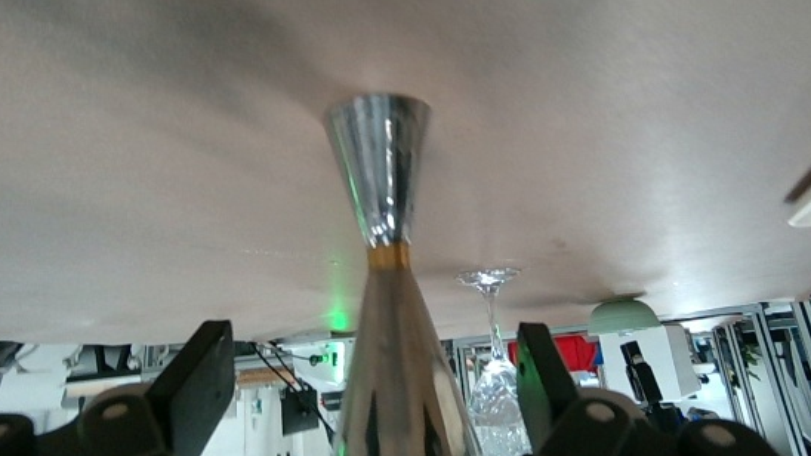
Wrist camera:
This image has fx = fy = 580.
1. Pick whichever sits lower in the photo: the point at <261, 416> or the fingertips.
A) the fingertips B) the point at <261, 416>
B
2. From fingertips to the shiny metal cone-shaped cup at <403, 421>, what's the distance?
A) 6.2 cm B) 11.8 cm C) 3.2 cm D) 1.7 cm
D
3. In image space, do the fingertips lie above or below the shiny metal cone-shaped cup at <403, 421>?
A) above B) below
A
